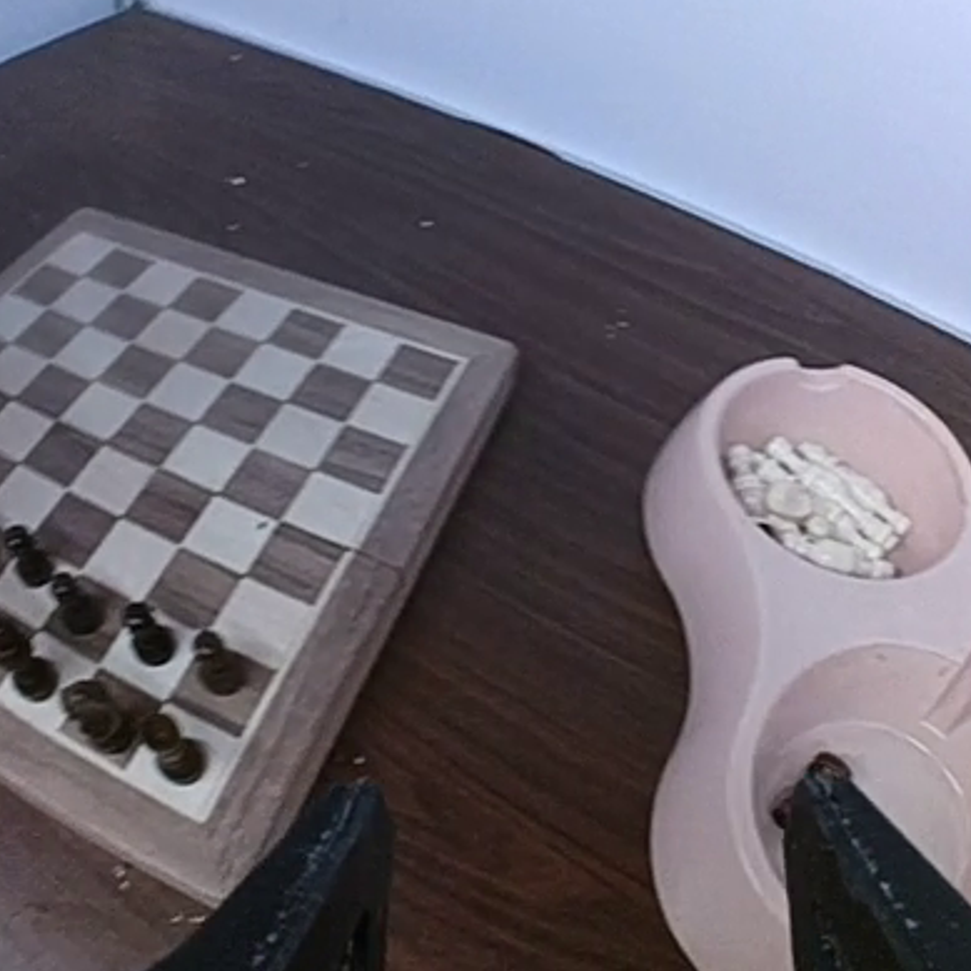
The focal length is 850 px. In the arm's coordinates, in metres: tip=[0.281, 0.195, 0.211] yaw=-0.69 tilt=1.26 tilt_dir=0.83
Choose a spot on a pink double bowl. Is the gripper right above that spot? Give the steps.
Pink double bowl: pixel (922, 677)
Spot straight below the gripper: below the image
Offset right in the image ≈ 0.156 m
Offset up in the image ≈ 0.109 m
Image right, in the arm's axes = (cos(yaw), sin(yaw)) = (cos(-0.69), sin(-0.69)) = (0.771, -0.637)
Image up, in the arm's axes = (-sin(yaw), cos(yaw)) = (0.637, 0.771)
Move = offset right × image right + offset up × image up = 0.156 × (0.771, -0.637) + 0.109 × (0.637, 0.771) = (0.190, -0.015) m
Target = tip + move = (0.281, 0.195) + (0.190, -0.015) = (0.471, 0.180) m
Length of the move = √(0.190² + (-0.015)²) = 0.191 m
Lined up (within 0.02 m)? 0.191 ≥ 0.02, so no
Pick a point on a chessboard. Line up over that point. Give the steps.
Chessboard: pixel (123, 527)
Spot straight below the gripper: below the image
Offset right in the image ≈ -0.162 m
Offset up in the image ≈ 0.153 m
Image right, in the arm's axes = (cos(yaw), sin(yaw)) = (cos(-0.69), sin(-0.69)) = (0.771, -0.637)
Image up, in the arm's axes = (-sin(yaw), cos(yaw)) = (0.637, 0.771)
Move = offset right × image right + offset up × image up = -0.162 × (0.771, -0.637) + 0.153 × (0.637, 0.771) = (-0.027, 0.221) m
Target = tip + move = (0.281, 0.195) + (-0.027, 0.221) = (0.254, 0.416) m
Length of the move = √((-0.027)² + 0.221²) = 0.223 m
Lined up already (within 0.02 m)? 0.223 ≥ 0.02, so no
